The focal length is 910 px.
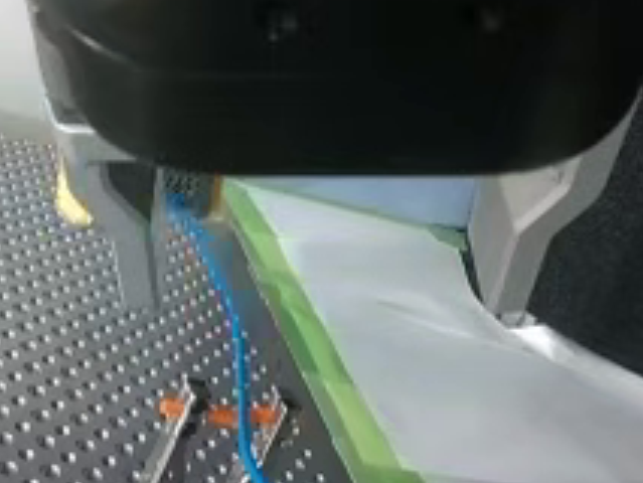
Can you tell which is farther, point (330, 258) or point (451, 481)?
point (330, 258)

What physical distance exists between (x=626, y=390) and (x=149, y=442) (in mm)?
511

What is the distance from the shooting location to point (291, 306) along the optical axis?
0.678 m

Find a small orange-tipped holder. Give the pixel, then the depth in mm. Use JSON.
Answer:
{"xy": [215, 415], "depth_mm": 220}

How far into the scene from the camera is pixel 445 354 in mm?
740

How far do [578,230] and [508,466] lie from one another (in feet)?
1.114

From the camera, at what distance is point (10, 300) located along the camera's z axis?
53.0 cm

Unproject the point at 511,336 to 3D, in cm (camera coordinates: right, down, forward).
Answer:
(17.6, 8.9, 87.0)

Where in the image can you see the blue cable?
[239, 354]

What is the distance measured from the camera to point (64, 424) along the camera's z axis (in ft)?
1.475

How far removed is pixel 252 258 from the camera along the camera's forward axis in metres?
0.730

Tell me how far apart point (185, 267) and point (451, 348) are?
23.6 centimetres

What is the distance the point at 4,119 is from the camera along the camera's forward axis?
0.782 metres

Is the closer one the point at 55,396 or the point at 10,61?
the point at 55,396

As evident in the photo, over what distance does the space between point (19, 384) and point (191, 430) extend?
0.278m

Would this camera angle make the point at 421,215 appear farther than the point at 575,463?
Yes

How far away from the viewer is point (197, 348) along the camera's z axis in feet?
1.866

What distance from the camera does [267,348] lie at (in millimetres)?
606

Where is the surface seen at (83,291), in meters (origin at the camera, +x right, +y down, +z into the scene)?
(-0.152, 0.032, 0.574)
